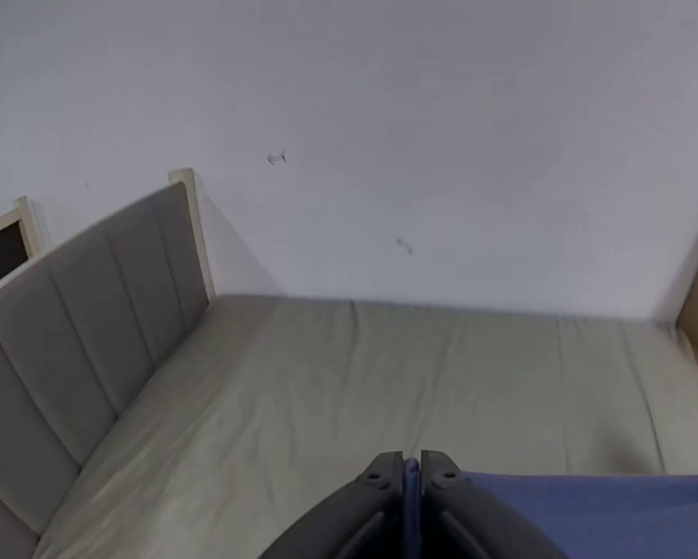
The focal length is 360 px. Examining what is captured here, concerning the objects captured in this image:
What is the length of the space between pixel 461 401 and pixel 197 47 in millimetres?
1044

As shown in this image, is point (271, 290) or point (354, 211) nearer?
point (354, 211)

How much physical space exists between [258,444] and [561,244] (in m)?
0.853

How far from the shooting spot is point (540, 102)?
701mm

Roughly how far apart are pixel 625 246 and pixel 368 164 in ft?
2.394

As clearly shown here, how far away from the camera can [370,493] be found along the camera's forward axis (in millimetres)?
81

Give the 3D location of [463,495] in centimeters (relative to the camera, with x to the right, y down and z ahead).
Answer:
(2.6, 5.2, 7.5)

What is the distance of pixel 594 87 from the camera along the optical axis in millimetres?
648

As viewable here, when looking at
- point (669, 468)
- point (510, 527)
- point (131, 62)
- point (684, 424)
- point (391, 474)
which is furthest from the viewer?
point (131, 62)

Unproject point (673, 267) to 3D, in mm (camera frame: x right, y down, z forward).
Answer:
(948, -57, 783)

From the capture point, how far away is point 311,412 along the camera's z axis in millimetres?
654

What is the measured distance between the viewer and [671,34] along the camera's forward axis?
0.516 m

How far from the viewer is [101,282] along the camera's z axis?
622 mm

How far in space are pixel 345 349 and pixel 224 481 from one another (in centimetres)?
39.8

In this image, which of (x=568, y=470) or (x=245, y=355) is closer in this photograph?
(x=568, y=470)

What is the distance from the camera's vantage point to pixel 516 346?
79.4cm

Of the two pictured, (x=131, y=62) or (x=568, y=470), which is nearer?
(x=568, y=470)

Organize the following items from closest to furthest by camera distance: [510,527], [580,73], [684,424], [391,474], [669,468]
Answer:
[510,527]
[391,474]
[669,468]
[684,424]
[580,73]

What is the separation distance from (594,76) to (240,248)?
3.360 feet

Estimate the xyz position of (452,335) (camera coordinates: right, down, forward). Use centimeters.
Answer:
(25.0, 13.6, 84.9)

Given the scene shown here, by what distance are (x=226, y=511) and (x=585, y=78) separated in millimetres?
1121

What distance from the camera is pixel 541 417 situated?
595mm

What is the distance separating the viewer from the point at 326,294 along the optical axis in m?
1.037
